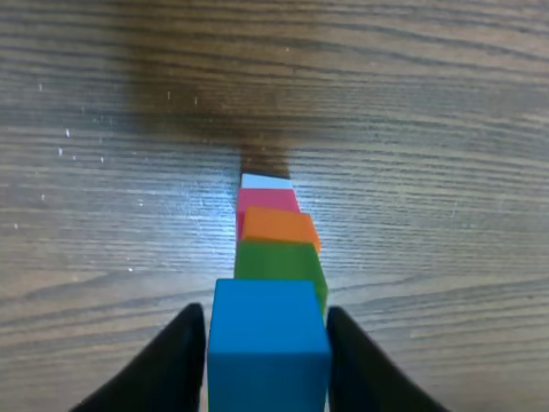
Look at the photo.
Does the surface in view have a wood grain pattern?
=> Yes, the surface shows a clear wood grain.
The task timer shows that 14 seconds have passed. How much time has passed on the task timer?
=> 14 seconds
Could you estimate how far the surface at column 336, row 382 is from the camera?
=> 3.4 in
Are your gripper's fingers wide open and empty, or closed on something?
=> They are closed on the blue block.
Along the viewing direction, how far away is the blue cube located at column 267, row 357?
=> 2.9 in
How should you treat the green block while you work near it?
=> Avoid bumping it, since a knock could disturb the blocks lined up with it.
